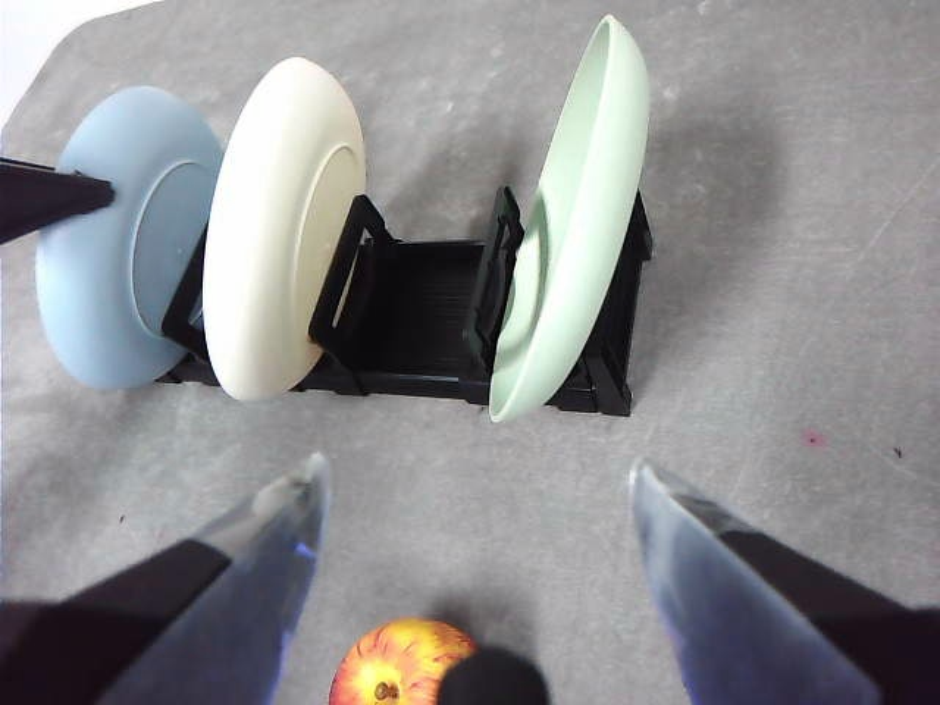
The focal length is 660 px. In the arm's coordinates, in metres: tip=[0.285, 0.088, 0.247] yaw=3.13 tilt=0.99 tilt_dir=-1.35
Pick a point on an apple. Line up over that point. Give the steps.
Apple: at (397, 667)
Where the gripper would land: (635, 657)
Offset right in the picture ≈ -0.096 m
Offset up in the picture ≈ -0.008 m
Picture right, in the arm's axes = (cos(yaw), sin(yaw)) = (cos(3.13), sin(3.13)) = (-1.000, 0.012)
Picture up, in the arm's axes = (-sin(yaw), cos(yaw)) = (-0.012, -1.000)
Move = offset right × picture right + offset up × picture up = -0.096 × (-1.000, 0.012) + (-0.008) × (-0.012, -1.000) = (0.096, 0.007) m
New position = tip + move = (0.285, 0.088) + (0.096, 0.007) = (0.381, 0.095) m
Length of the move = √(0.096² + 0.007²) = 0.096 m
Lined up before the move (within 0.02 m)? 0.096 ≥ 0.02, so no
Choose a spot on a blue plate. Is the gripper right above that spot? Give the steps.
Blue plate: at (112, 263)
Where the gripper would land: (635, 657)
Offset right in the picture ≈ -0.253 m
Offset up in the picture ≈ 0.198 m
Picture right, in the arm's axes = (cos(yaw), sin(yaw)) = (cos(3.13), sin(3.13)) = (-1.000, 0.012)
Picture up, in the arm's axes = (-sin(yaw), cos(yaw)) = (-0.012, -1.000)
Move = offset right × picture right + offset up × picture up = -0.253 × (-1.000, 0.012) + 0.198 × (-0.012, -1.000) = (0.251, -0.201) m
New position = tip + move = (0.285, 0.088) + (0.251, -0.201) = (0.536, -0.113) m
Length of the move = √(0.251² + (-0.201)²) = 0.322 m
Lined up (within 0.02 m)? 0.322 ≥ 0.02, so no
